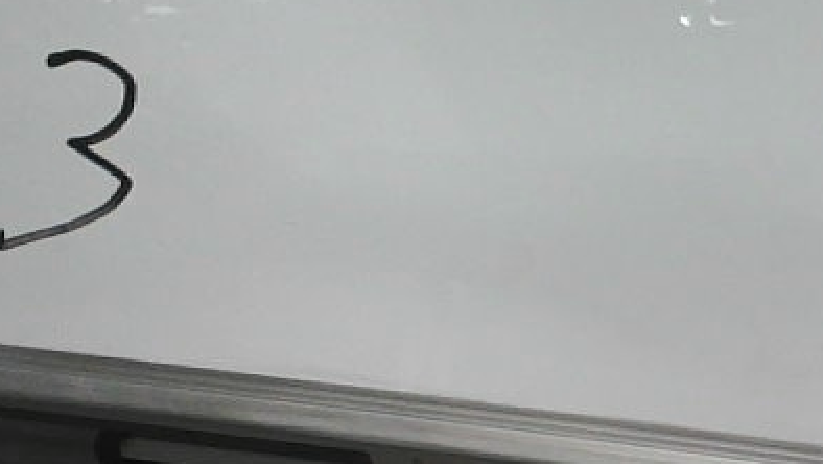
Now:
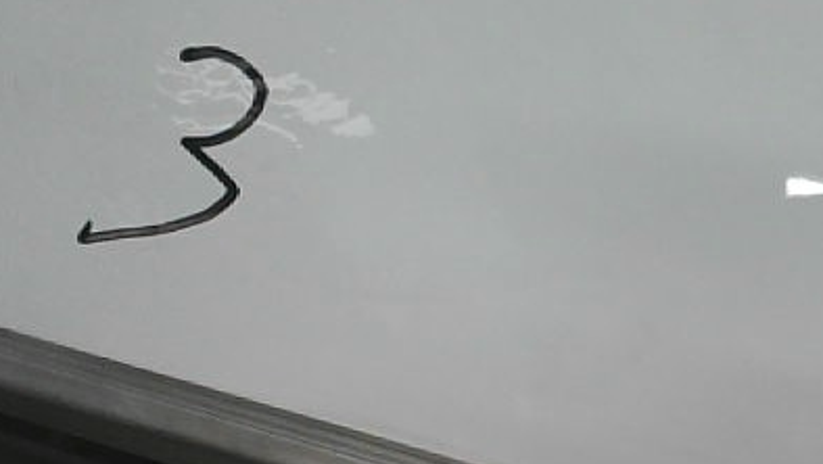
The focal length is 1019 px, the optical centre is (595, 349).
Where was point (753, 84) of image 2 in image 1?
[574, 19]
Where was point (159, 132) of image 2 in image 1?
[43, 137]
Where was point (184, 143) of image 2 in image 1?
[70, 144]
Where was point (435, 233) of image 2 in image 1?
[319, 193]
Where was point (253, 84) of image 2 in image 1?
[122, 79]
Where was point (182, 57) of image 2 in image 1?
[48, 63]
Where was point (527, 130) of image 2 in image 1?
[381, 88]
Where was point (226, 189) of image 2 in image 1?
[120, 181]
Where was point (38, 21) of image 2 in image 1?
out of view
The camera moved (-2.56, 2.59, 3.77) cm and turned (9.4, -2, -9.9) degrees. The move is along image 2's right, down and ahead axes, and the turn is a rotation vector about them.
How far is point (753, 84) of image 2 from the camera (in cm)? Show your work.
Same point in image 1: (574, 19)
Lens distortion: small
Corrected for the turn = (574, 19) rotated by (-9.4, 2, 9.9) degrees = (650, 199)
Disparity in y = 199 − 84 = 115 px
Pixels from centre = 199 − 349 = -150 px
Depth = (focal length × move down − pixels from centre × move ahead) ÷ disparity = (1019 × 2.59 − (-150) × 3.77) ÷ 115 = (2639.21 − (-565.5)) ÷ 115 = 3204.71 ÷ 115 = 27.9 cm
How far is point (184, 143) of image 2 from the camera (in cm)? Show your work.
Same point in image 1: (70, 144)
Lens distortion: small
Corrected for the turn = (70, 144) rotated by (-9.4, 2, 9.9) degrees = (154, 235)
Disparity in y = 235 − 143 = 92 px
Pixels from centre = 235 − 349 = -114 px
Depth = (focal length × move down − pixels from centre × move ahead) ÷ disparity = (1019 × 2.59 − (-114) × 3.77) ÷ 92 = (2639.21 − (-429.78)) ÷ 92 = 3068.99 ÷ 92 = 33.4 cm
